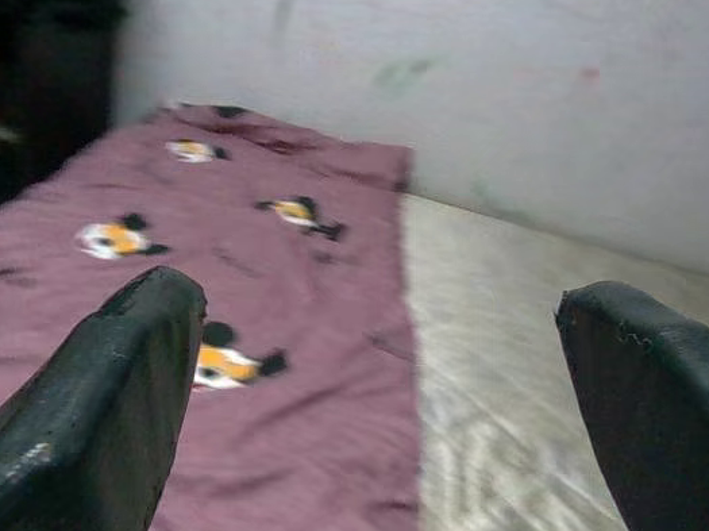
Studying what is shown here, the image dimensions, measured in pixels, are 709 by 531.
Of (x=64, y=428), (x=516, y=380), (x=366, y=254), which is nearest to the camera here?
(x=64, y=428)

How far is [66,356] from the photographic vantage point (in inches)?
2.58

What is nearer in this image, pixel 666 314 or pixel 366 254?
pixel 666 314

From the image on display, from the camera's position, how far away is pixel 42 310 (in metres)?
0.665

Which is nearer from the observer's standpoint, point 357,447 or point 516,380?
point 357,447

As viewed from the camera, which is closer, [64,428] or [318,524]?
[64,428]

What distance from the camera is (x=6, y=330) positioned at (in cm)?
61.8

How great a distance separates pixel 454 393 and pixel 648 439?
0.698 metres

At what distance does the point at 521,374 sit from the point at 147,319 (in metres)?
0.823

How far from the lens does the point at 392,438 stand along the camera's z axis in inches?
24.01

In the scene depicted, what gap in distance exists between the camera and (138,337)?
7.1 centimetres

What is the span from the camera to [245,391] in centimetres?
62.6

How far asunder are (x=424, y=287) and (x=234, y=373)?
44.3 centimetres

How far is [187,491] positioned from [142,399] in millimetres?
480

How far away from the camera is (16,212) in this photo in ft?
2.758

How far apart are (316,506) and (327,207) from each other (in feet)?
2.341

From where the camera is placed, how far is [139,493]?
7.3cm

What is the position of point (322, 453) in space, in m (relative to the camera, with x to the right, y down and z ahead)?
(-0.033, 0.193, 0.568)

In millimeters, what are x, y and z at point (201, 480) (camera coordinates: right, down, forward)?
(-141, 198, 508)

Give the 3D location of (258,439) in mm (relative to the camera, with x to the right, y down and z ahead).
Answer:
(-98, 178, 565)

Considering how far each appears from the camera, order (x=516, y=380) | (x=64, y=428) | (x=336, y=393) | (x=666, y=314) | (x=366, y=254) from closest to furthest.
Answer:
1. (x=64, y=428)
2. (x=666, y=314)
3. (x=336, y=393)
4. (x=516, y=380)
5. (x=366, y=254)

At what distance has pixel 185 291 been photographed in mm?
89

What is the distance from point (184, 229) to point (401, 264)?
384 mm
